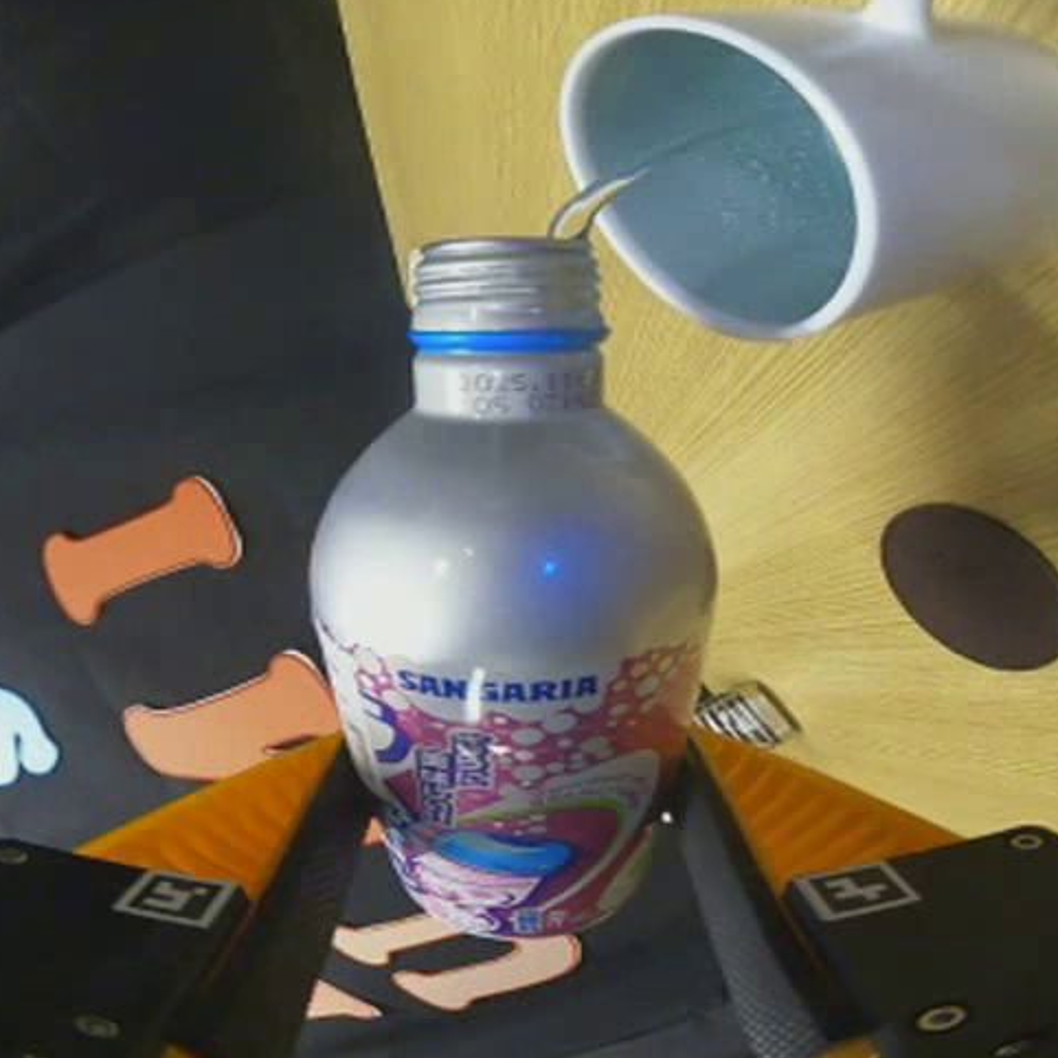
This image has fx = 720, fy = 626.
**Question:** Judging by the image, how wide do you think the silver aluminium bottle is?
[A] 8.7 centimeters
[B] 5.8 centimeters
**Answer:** [B]

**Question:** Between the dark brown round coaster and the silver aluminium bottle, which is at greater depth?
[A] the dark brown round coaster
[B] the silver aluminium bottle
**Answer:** [A]

